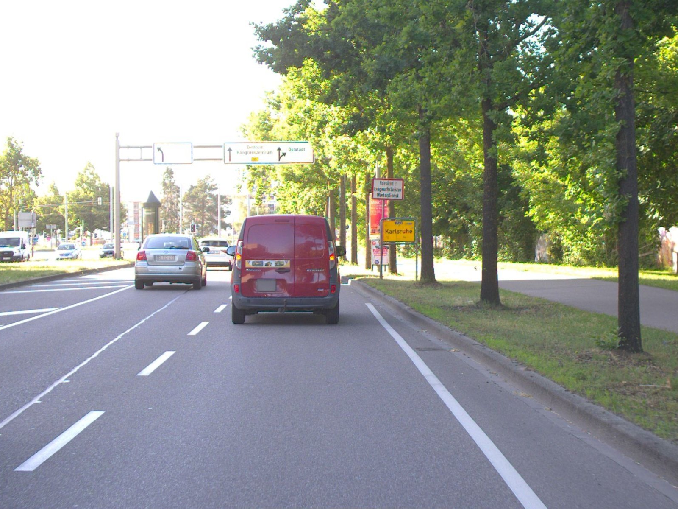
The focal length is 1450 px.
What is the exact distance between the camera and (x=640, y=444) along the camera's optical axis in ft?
31.8

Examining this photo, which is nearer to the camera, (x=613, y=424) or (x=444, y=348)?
(x=613, y=424)

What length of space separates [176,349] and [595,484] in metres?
9.91

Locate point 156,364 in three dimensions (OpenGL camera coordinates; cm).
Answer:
(-202, -121, -1609)

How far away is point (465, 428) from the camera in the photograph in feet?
37.1

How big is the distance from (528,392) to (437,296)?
15192mm

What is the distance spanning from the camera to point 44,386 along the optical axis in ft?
45.4

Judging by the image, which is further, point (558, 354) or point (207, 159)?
point (207, 159)

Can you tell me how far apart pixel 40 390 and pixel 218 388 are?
1658 mm

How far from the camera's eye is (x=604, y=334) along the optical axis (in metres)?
18.8

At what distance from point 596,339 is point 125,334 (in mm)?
6510

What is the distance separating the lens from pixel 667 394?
1212cm

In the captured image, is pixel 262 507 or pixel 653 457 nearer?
pixel 262 507

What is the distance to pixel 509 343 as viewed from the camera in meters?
16.8

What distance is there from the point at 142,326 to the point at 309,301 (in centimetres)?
260

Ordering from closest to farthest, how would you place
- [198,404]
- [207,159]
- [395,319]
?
[198,404] → [395,319] → [207,159]

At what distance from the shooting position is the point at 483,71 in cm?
2433

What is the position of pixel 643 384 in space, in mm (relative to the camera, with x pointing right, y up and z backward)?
(2683, -1138, -12802)

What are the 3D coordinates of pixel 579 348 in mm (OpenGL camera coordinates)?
(2748, -1070, -16565)

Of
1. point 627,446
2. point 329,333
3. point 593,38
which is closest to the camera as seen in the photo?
point 627,446

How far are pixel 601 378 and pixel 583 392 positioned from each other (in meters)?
0.73

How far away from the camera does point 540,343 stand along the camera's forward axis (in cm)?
1713

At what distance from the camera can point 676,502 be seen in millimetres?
8182
